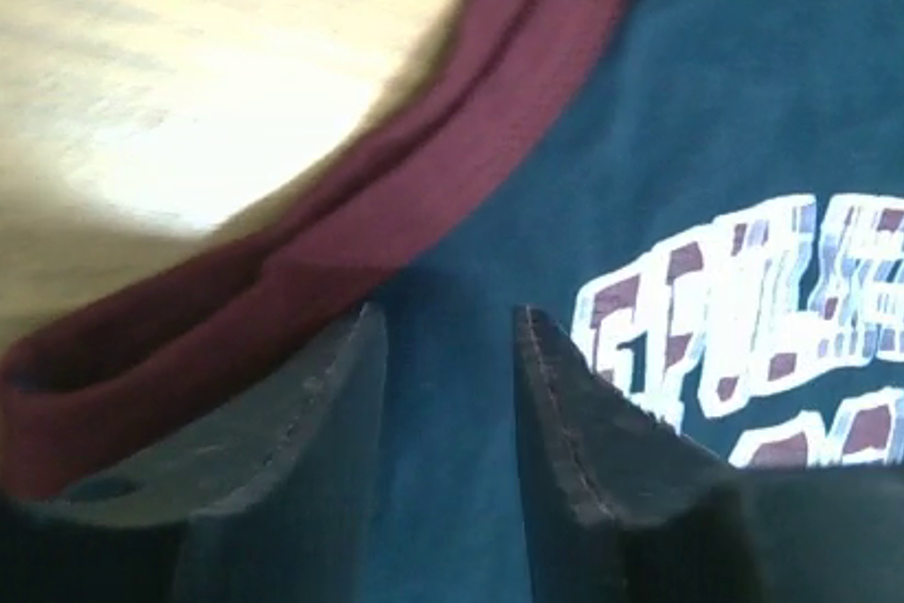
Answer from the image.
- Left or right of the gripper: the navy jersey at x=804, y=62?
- Right
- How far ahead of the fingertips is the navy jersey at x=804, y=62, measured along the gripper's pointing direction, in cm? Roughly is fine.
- 9 centimetres
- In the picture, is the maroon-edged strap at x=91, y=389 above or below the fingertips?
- Below
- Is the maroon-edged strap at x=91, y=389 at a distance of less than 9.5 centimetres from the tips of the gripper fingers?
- Yes
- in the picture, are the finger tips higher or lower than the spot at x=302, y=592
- Higher
